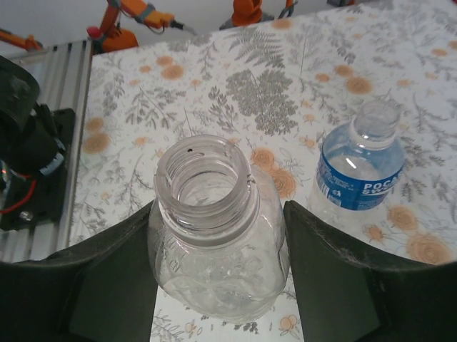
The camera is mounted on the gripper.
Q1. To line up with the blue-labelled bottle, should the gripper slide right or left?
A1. right

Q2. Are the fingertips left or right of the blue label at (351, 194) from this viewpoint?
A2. left

